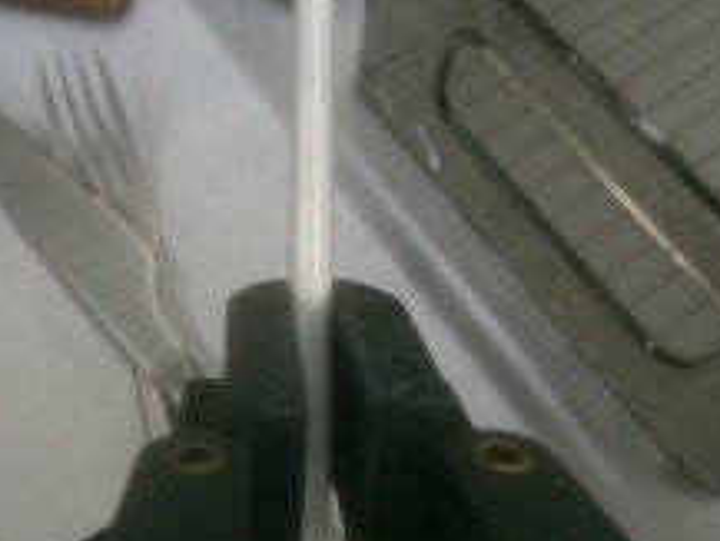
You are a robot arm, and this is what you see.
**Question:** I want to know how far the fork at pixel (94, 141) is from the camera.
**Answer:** 206 millimeters

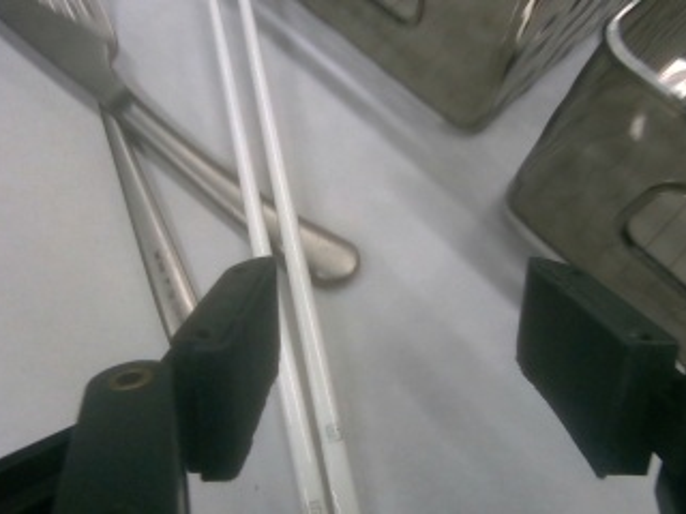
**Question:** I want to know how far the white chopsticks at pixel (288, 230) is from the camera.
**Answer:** 170 millimeters

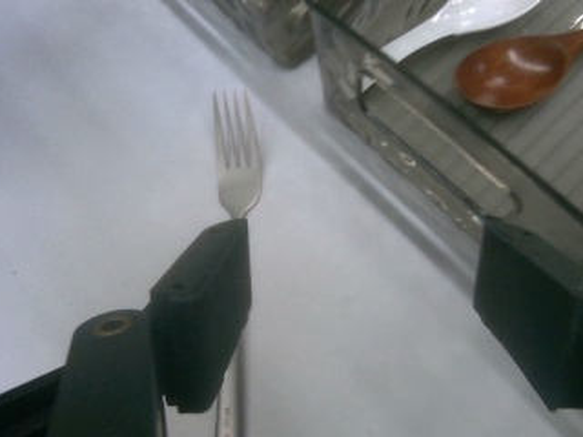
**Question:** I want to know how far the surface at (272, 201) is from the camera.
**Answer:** 213 millimeters

